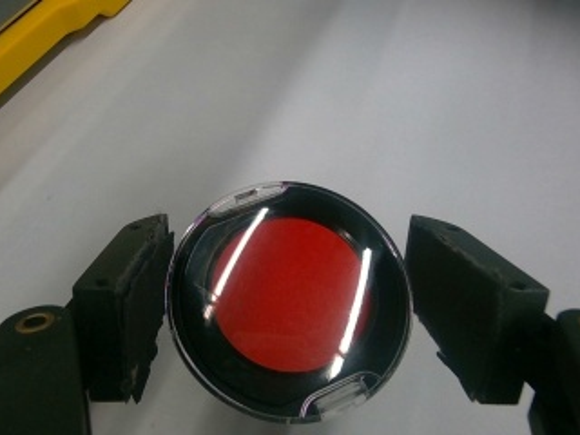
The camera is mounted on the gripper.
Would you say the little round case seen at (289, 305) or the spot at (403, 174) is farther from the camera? the spot at (403, 174)
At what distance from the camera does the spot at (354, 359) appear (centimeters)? 7.7 centimeters
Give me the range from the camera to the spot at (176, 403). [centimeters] 13.0 centimeters
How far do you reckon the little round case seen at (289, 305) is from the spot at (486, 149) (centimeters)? 16.6 centimeters
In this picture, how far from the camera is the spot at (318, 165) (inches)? 7.4 inches
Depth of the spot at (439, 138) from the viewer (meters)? 0.205 meters
